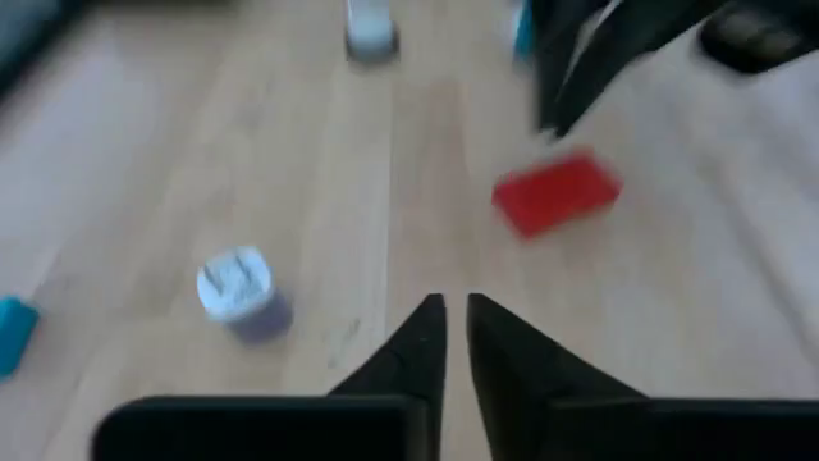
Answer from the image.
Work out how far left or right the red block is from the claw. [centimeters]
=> right 6.7 centimetres
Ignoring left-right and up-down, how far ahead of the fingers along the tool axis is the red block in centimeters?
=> 11.6 centimetres
